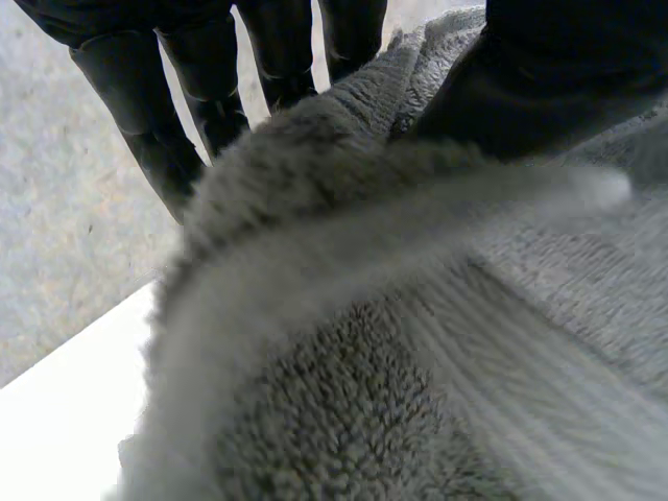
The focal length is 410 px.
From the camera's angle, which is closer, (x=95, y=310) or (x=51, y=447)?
(x=51, y=447)

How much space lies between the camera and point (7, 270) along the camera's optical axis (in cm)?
46.7

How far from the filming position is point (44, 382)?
0.425 metres

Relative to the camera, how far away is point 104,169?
1.690ft

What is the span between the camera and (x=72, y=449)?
29.4 cm

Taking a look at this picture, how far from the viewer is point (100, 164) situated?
51.2 centimetres

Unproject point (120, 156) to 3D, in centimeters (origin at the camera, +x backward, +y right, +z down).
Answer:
(-52.5, -27.6, -12.6)

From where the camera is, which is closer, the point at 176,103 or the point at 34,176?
the point at 34,176

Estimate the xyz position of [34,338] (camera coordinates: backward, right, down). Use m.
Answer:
(-0.486, -0.360, 0.102)

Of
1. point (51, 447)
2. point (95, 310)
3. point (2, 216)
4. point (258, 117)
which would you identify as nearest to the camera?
point (51, 447)

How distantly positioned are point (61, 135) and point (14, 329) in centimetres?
23.6

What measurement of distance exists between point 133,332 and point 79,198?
19.8 cm

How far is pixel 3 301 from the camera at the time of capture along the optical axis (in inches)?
18.38

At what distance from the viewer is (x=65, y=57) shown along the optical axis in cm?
48.3

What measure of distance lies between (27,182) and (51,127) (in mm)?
70

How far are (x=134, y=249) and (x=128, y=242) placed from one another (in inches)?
0.46

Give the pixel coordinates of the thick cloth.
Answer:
(397, 344)

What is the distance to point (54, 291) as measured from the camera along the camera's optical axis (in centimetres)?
49.5
